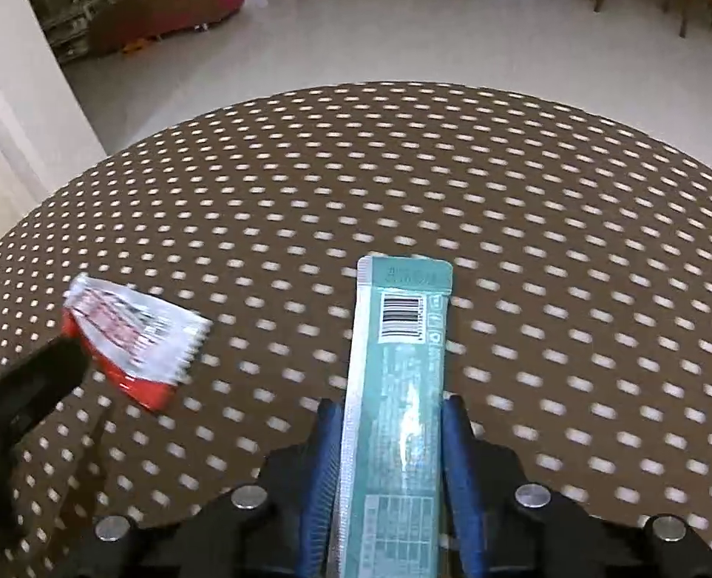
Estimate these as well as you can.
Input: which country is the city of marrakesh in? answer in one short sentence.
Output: marrakesh is in morocco.
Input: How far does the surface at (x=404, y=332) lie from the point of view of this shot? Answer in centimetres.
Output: 13.3 centimeters
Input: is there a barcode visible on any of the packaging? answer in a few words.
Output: yes, there is
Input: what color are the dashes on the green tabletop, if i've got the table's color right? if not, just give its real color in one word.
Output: brown
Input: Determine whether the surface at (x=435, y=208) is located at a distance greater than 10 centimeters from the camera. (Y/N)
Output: Y
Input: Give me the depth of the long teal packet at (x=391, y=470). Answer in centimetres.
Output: 10.7 centimeters
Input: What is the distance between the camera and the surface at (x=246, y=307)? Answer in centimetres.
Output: 16.0 centimeters
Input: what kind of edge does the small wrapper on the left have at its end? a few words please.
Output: a zigzag, crimped edge
